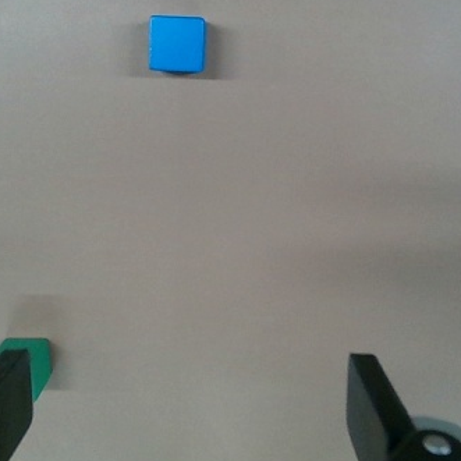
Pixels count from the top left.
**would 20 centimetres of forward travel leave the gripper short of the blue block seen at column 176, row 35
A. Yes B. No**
A. Yes

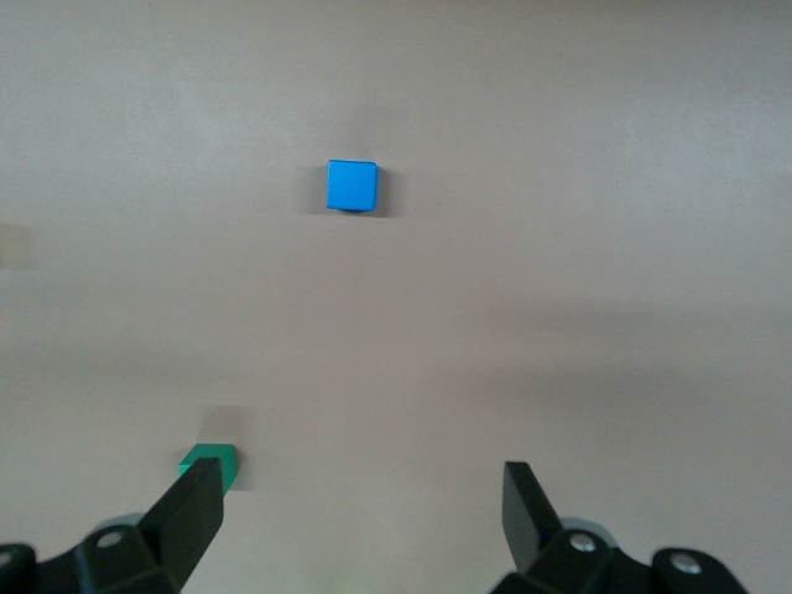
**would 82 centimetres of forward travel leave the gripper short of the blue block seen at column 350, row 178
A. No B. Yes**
A. No

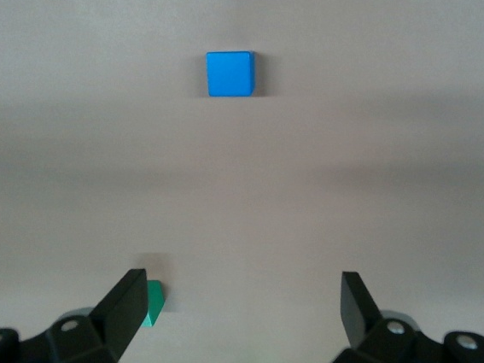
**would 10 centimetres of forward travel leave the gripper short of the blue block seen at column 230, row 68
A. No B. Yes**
B. Yes

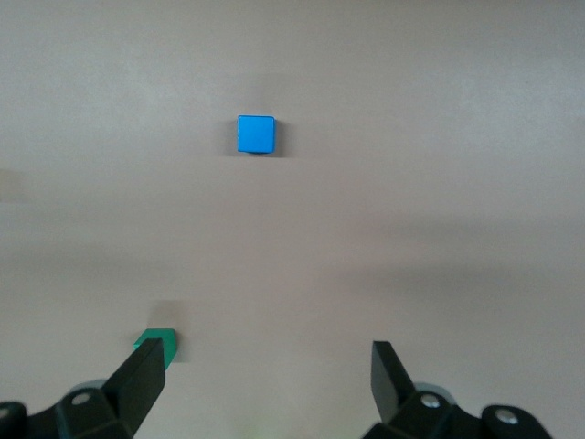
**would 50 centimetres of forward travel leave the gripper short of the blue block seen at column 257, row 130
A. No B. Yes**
A. No

